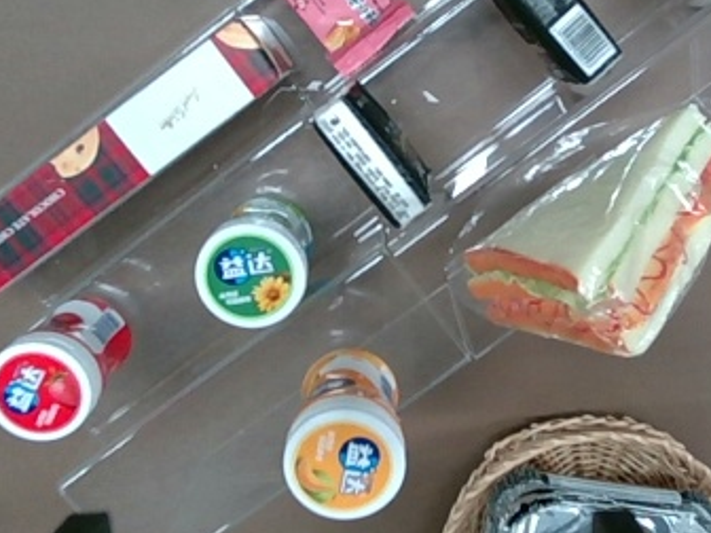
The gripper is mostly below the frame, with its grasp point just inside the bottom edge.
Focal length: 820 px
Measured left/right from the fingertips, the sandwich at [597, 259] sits 8.4 centimetres right.
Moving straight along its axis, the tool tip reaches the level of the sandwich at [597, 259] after 17.9 centimetres.
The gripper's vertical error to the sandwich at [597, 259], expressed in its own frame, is 2.2 centimetres up.
